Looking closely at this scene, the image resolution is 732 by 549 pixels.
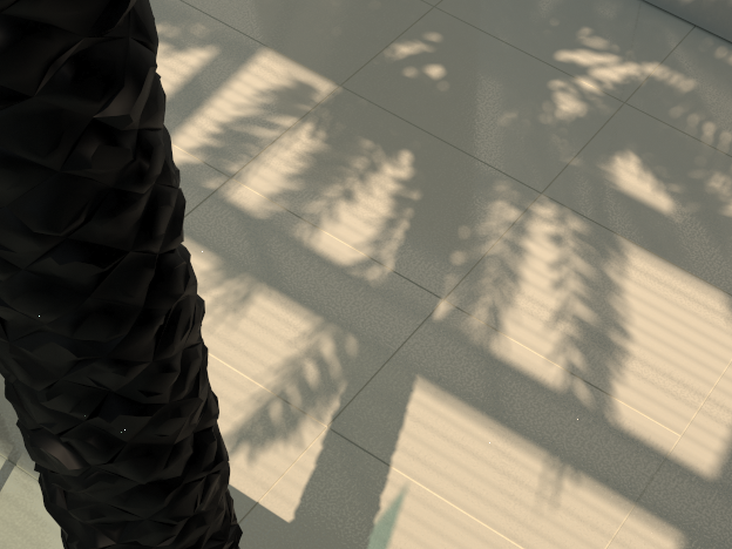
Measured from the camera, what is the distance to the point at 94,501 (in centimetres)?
135

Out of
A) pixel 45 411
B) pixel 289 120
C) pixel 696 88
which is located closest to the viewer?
pixel 45 411

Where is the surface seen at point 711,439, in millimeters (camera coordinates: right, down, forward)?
(1371, 632, 3969)

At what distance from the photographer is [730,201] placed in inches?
193

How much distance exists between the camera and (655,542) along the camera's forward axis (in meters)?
3.63

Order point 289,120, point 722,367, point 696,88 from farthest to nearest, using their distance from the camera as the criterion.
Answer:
point 696,88
point 289,120
point 722,367

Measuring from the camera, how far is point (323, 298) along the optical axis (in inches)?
172

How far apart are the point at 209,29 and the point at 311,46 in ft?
1.65

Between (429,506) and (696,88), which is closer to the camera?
(429,506)

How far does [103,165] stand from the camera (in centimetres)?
99

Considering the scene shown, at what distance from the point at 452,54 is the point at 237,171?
136 cm

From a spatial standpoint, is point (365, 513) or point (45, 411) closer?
point (45, 411)

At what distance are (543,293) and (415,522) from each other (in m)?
1.28

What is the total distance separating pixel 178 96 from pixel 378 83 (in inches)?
37.3

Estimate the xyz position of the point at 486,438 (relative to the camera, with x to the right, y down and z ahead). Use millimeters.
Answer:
(462, 618, 3917)

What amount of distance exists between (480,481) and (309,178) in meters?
1.72

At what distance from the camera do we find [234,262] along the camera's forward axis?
4470mm

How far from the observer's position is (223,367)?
4087 mm

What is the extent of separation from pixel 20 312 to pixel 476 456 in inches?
115

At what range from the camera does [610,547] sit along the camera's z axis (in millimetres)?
3606

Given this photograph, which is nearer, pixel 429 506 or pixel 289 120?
pixel 429 506

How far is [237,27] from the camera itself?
218 inches

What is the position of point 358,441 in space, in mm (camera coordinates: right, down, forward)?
(-33, 624, 3876)
